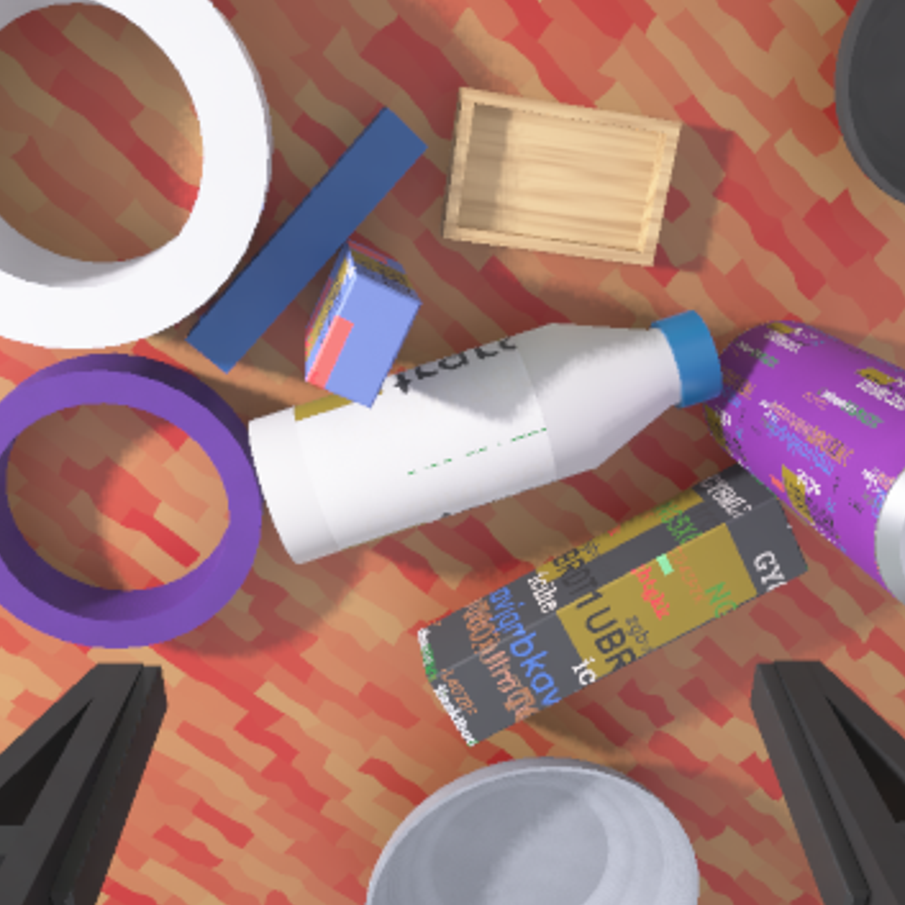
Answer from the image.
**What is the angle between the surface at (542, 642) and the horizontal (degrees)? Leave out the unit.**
0

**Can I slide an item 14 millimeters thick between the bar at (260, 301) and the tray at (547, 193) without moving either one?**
Nope.

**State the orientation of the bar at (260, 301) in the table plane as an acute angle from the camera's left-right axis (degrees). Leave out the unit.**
47

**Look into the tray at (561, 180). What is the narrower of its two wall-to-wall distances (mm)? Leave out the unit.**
38

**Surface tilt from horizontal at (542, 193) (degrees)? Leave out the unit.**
0

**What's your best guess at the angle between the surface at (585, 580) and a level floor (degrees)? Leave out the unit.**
89

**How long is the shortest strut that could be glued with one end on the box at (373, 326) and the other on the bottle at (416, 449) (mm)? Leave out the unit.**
6

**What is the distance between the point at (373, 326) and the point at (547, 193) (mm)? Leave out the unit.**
96

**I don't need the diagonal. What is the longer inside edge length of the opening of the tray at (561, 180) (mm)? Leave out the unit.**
63

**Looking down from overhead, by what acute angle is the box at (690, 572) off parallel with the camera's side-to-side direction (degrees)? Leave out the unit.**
27

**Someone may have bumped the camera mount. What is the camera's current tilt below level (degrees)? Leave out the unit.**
70

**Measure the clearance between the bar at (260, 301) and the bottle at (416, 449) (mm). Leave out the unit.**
17

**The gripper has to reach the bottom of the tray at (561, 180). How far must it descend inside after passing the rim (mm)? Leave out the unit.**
8

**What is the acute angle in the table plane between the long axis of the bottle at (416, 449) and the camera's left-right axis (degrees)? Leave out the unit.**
17

